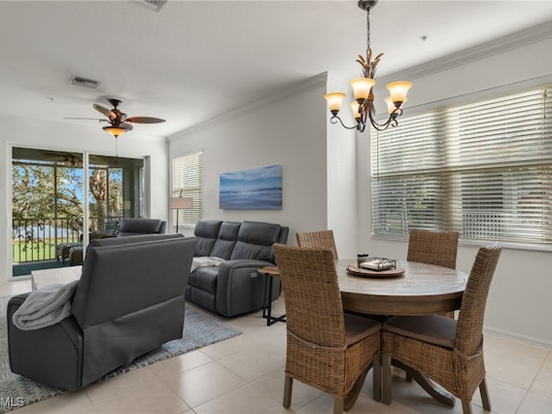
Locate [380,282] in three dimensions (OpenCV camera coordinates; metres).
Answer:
(0.64, 0.46, 2.05)

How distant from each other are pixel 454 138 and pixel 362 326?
238 cm

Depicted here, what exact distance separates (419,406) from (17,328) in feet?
8.66

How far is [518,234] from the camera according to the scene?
9.92 feet

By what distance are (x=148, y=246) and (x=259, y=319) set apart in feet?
5.66

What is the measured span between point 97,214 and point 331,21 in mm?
5516

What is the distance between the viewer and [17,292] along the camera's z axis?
4.71 m

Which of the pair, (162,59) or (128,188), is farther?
(128,188)

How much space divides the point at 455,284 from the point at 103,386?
7.79ft

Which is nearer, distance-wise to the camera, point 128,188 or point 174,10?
point 174,10

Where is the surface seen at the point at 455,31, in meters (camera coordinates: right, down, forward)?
(1.55, -1.52, 2.92)

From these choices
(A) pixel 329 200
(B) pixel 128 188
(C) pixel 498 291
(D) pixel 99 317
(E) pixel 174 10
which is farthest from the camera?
(B) pixel 128 188

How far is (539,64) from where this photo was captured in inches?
115

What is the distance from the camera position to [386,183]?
3.98 meters

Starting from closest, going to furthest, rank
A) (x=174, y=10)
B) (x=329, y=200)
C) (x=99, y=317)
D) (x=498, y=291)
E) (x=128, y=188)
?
1. (x=99, y=317)
2. (x=174, y=10)
3. (x=498, y=291)
4. (x=329, y=200)
5. (x=128, y=188)

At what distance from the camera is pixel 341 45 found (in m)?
3.13

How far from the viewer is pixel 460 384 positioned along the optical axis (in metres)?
1.75

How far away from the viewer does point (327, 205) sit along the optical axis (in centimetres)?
382

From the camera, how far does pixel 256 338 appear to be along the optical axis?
3.06 metres

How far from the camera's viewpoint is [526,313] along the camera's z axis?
297 cm

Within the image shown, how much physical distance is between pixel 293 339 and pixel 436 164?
8.38 ft

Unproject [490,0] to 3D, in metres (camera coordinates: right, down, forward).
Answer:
(1.58, -1.52, 2.50)

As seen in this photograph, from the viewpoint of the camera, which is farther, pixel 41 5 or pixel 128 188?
pixel 128 188
